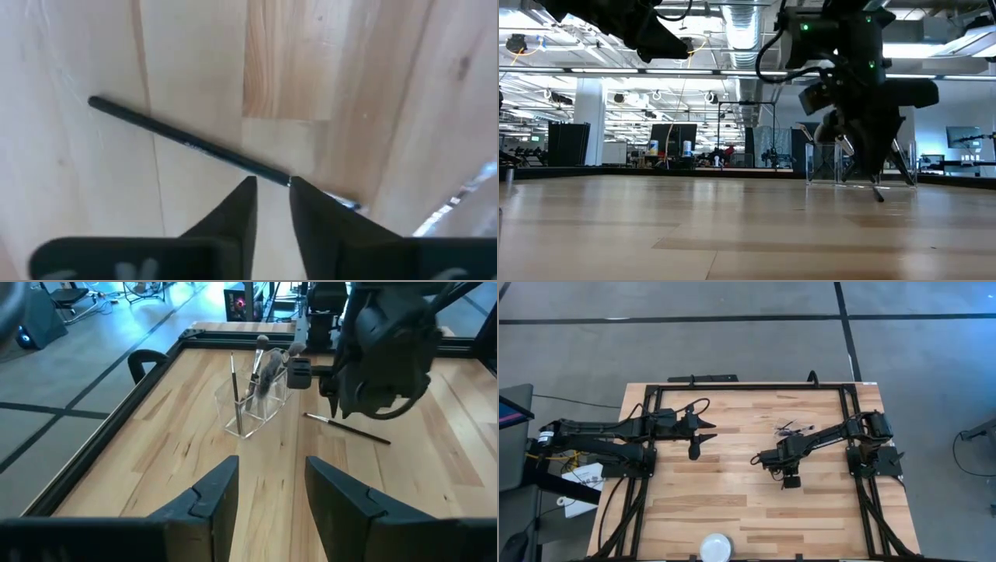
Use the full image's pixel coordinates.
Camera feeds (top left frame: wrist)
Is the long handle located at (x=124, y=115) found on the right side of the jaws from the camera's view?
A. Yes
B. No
B.
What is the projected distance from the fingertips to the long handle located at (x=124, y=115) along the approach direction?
2.1 centimeters
